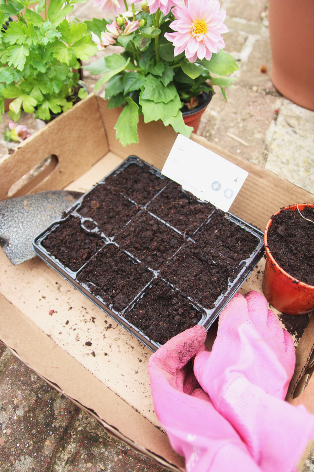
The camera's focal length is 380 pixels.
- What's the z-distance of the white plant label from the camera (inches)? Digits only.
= 15.3
